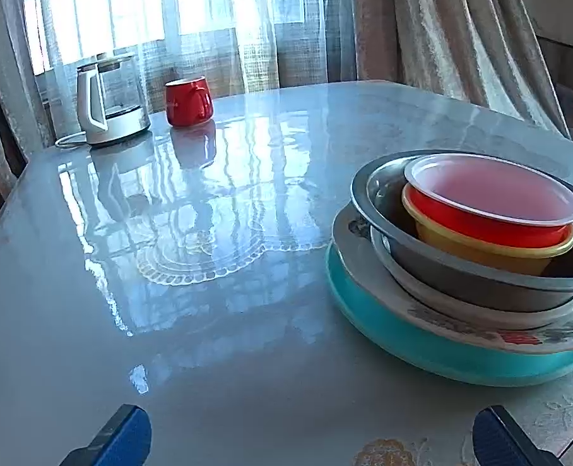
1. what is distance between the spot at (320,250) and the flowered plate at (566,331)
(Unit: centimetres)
About 18.5 centimetres.
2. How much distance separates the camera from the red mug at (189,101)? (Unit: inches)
About 26.1 inches.
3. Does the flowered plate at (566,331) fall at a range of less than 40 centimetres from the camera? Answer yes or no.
Yes.
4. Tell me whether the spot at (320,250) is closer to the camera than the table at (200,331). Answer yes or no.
No.
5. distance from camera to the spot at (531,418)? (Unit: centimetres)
About 15.0 centimetres.
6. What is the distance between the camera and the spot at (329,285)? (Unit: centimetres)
About 25.6 centimetres.
